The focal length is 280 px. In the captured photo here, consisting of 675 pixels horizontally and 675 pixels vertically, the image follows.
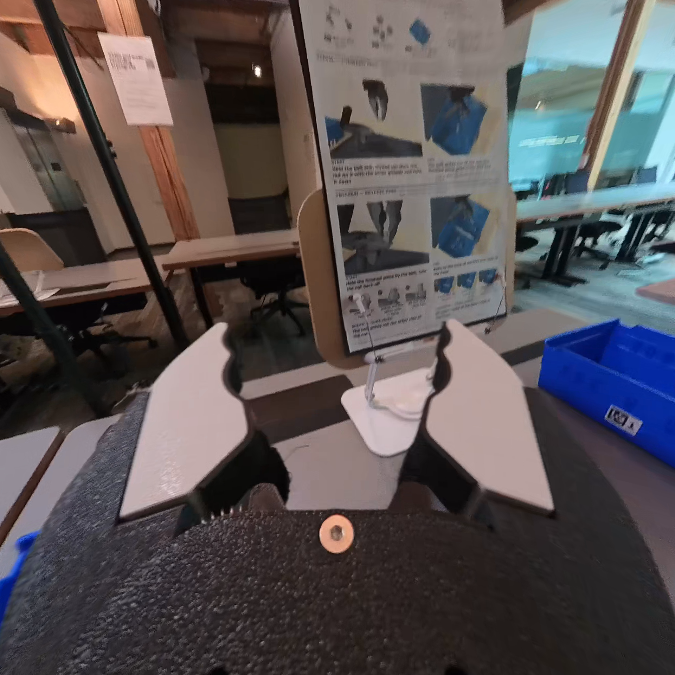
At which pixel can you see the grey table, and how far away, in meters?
[328, 482], 0.404 meters

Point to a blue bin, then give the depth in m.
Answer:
[613,383], 0.427 m

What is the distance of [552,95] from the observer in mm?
4389

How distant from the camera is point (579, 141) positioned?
4.595 m

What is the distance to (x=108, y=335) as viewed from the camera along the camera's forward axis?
2.086 metres

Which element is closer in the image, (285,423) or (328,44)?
(328,44)

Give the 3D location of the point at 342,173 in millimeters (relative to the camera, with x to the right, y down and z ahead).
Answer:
(6, -193, 333)

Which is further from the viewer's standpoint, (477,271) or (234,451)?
(477,271)

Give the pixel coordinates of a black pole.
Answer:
(109,175)

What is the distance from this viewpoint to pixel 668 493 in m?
0.365

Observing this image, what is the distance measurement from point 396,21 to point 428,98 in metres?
0.086

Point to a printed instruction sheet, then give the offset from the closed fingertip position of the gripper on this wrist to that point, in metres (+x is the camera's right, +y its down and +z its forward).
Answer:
(412,182), offset (0.097, -0.190, 0.220)

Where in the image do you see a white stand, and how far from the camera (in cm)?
(383, 420), 49.7 cm

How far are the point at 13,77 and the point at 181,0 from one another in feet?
8.202

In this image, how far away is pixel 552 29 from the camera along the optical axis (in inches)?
154.48

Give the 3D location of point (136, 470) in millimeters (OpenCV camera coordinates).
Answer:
(-46, 30, 65)

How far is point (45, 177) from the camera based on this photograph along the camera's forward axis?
4023 mm

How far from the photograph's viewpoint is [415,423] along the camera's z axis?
0.486 m

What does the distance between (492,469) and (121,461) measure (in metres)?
0.086

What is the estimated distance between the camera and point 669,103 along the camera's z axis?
174.79 inches

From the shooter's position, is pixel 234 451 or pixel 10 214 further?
pixel 10 214

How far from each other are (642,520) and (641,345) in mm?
364
